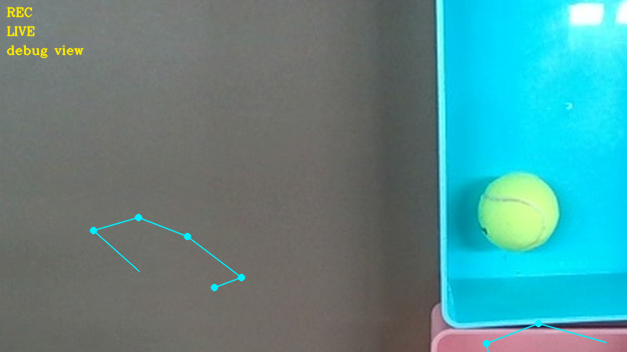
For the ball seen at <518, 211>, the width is 6.6 cm.
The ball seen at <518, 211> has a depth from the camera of 49.6 cm.
